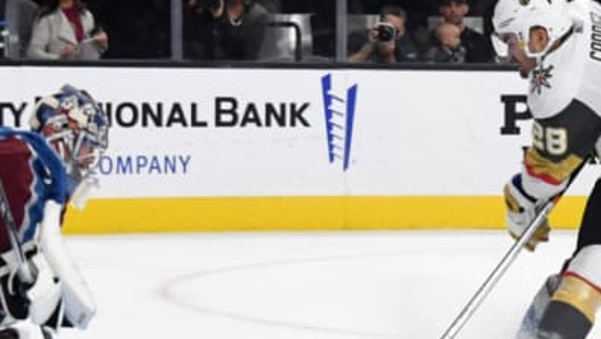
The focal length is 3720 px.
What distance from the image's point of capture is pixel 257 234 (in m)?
16.8

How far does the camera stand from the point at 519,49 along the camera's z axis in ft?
27.0

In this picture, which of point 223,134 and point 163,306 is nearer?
point 163,306

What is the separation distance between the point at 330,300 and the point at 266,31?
16.9ft

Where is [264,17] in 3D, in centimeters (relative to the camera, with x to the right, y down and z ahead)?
(-17, -72, 1755)

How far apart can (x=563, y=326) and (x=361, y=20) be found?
989 cm

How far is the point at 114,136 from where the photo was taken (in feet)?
54.5

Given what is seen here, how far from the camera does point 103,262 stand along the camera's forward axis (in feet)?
47.8

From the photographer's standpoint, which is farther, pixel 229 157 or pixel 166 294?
pixel 229 157

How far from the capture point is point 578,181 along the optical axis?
17.8 meters

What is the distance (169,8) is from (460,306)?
5098 mm

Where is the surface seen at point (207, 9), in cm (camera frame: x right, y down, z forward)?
(-44, -75, 1742)

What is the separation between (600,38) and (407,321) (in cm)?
345

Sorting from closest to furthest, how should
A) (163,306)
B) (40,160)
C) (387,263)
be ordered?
(40,160) → (163,306) → (387,263)

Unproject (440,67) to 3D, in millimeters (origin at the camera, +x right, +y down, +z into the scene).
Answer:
(666, -482, 17630)

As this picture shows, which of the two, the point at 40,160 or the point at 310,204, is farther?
the point at 310,204

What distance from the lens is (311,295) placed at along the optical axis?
497 inches

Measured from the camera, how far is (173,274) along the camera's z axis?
13787 millimetres

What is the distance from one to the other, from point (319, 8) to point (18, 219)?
10.9 m

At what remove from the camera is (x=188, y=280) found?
13.5 metres

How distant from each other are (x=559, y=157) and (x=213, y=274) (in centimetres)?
582

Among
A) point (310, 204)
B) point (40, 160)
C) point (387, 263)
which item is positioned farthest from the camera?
point (310, 204)

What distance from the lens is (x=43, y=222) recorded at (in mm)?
7047
